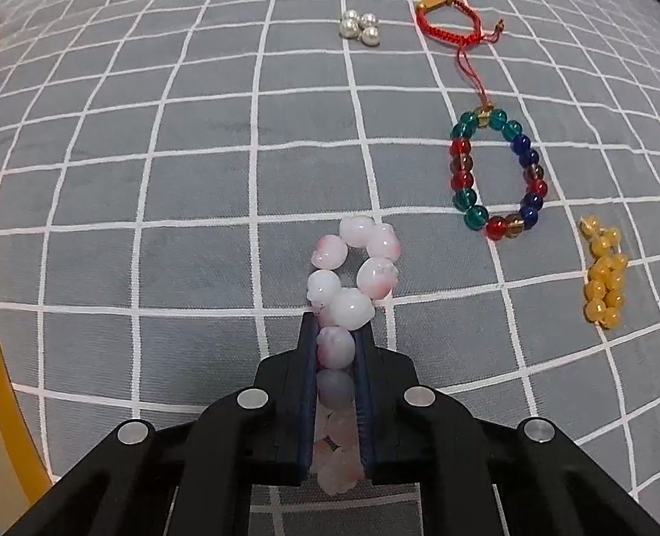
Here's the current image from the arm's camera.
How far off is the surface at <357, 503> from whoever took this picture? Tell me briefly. The depth is 0.117 metres.
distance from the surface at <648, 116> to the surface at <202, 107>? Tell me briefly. About 0.312 metres, straight-line.
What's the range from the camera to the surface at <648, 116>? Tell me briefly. Maybe 0.203 metres.
